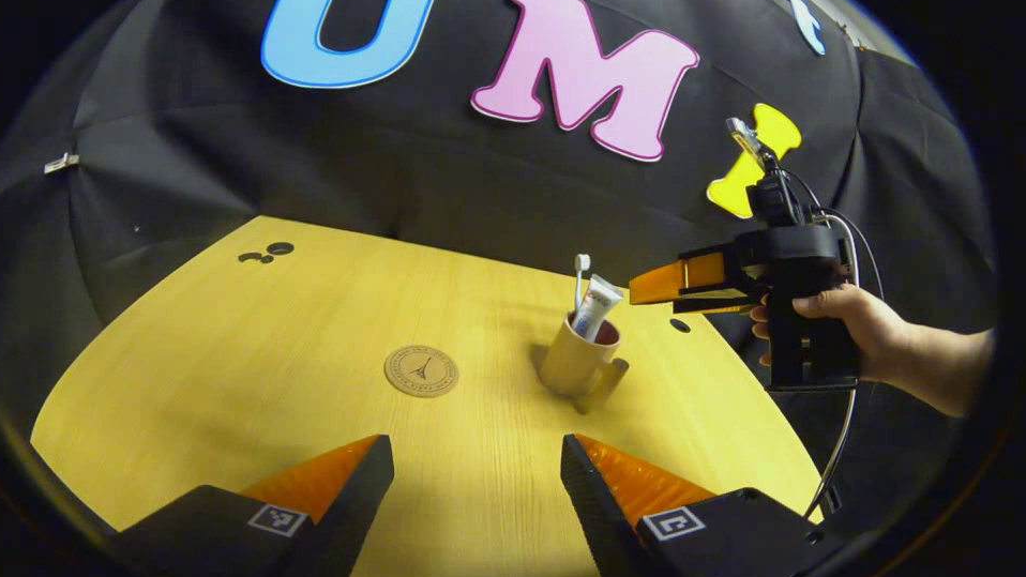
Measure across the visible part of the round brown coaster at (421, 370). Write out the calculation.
Real span ≈ 8.7 cm
Opposite edges: (383, 371), (457, 371)
Apparent span = 457 - 383 = 74 px
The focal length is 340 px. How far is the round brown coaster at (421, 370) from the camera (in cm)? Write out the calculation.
Distance = focal length · real span / apparent span = 340 · 8.7 / 74 = 40.0 cm
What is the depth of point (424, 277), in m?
0.575
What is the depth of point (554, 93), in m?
0.469
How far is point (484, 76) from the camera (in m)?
0.449
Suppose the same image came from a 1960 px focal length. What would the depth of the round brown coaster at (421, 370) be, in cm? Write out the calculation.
Distance = focal length · real span / apparent span = 1960 · 8.7 / 74 = 230.4 cm
